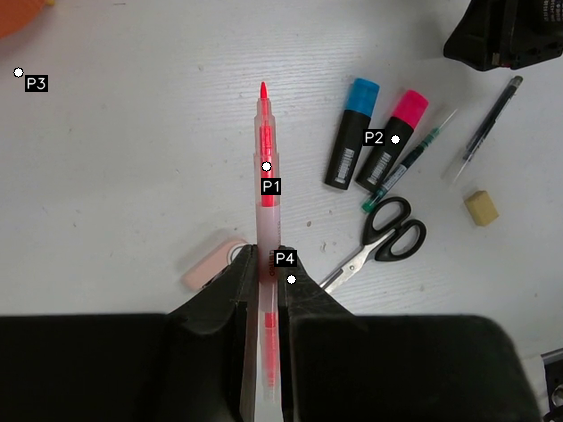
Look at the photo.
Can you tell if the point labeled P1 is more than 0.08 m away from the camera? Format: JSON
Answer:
{"result": true}
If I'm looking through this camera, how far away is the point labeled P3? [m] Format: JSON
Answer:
{"result_m": 0.285}
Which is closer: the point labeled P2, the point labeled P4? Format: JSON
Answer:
{"result": "point labeled P4"}
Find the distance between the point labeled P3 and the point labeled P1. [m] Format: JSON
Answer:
{"result_m": 0.275}
